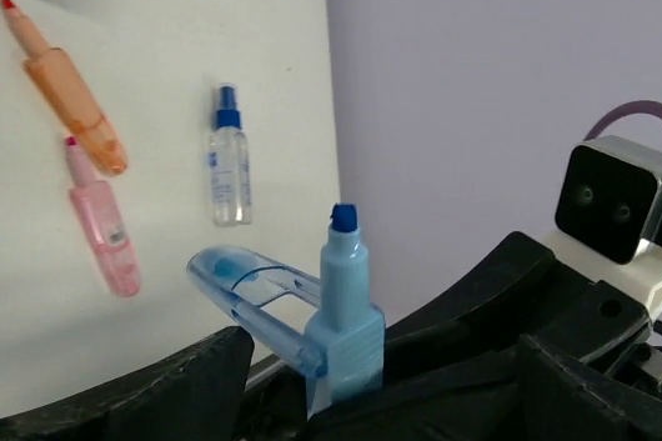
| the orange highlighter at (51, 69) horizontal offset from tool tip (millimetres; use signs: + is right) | -211 |
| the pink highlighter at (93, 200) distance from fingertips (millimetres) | 280 |
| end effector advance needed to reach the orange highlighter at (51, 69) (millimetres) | 211 |
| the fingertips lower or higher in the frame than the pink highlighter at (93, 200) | lower |
